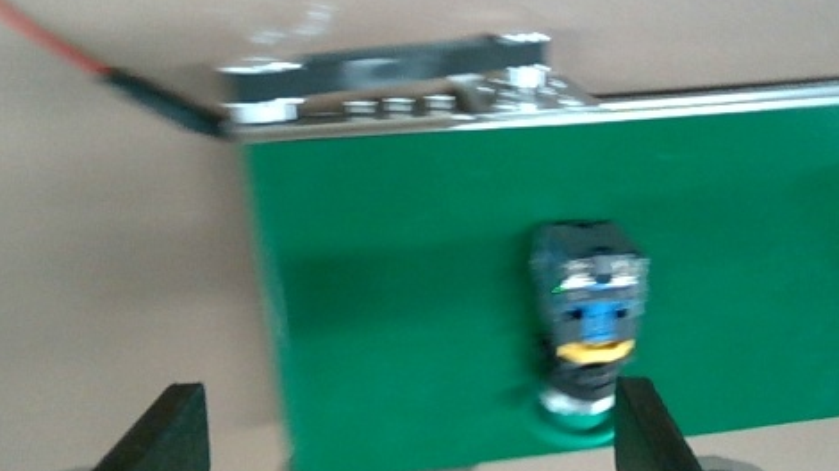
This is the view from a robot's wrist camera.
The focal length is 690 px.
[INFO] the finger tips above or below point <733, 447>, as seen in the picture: Above.
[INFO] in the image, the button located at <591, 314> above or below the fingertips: Above.
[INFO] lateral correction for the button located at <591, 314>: Right.
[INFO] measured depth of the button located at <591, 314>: 0.257 m.
